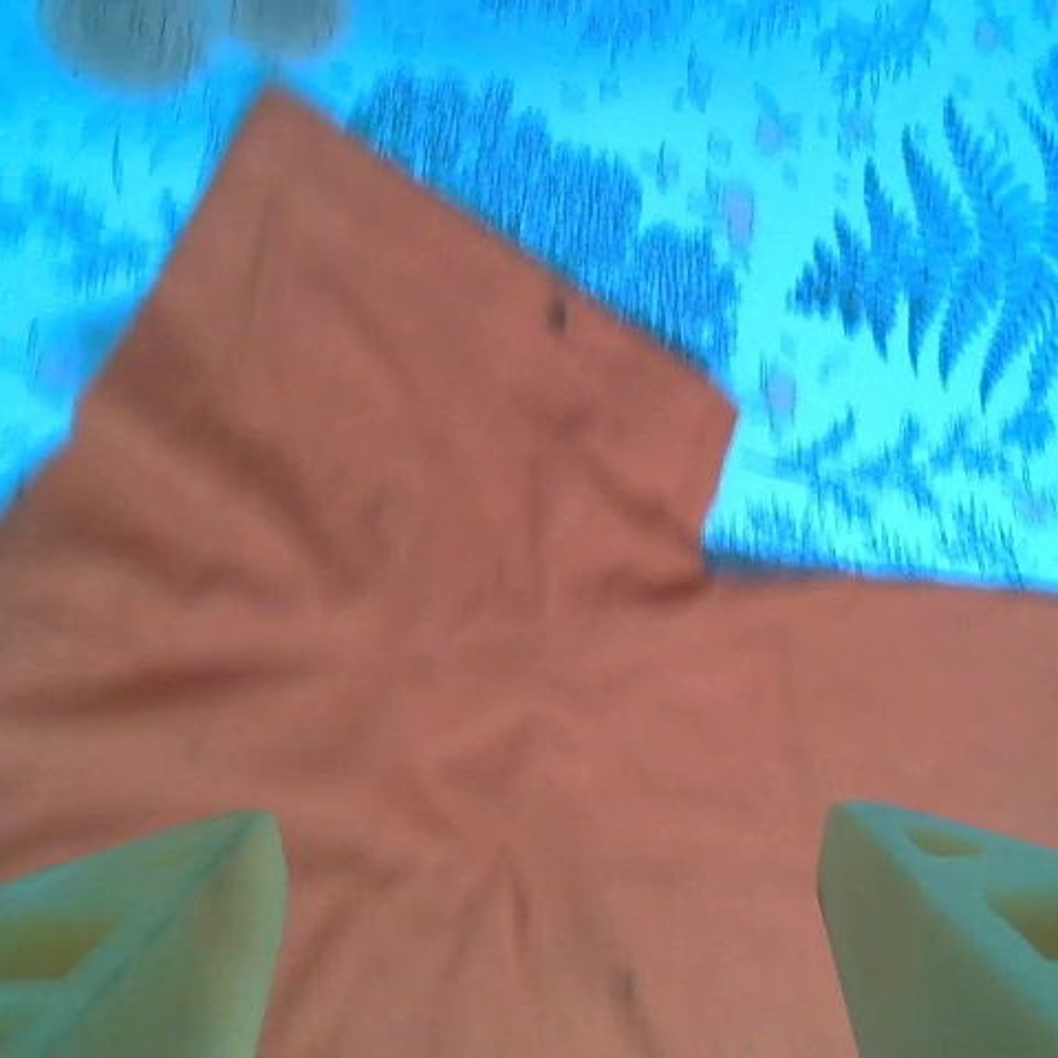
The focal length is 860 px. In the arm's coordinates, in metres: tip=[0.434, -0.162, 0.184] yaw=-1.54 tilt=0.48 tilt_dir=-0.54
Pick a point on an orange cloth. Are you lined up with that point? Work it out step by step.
Orange cloth: pixel (349, 571)
Going straight down, the gripper lands at: (396, 623)
Offset right in the image ~ -0.013 m
Offset up in the image ~ 0.015 m
Image right, in the arm's axes = (cos(yaw), sin(yaw)) = (cos(-1.54), sin(-1.54)) = (0.031, -1.000)
Image up, in the arm's axes = (-sin(yaw), cos(yaw)) = (1.000, 0.031)
Move = offset right * image right + offset up * image up = -0.013 * (0.031, -1.000) + 0.015 * (1.000, 0.031) = (0.015, 0.013) m
Goal = tip + move = (0.434, -0.162) + (0.015, 0.013) = (0.449, -0.149) m
Length of the move = sqrt(0.015**2 + 0.013**2) = 0.01985 m
Lined up (within 0.02 m)? 0.01985 < 0.02, so yes
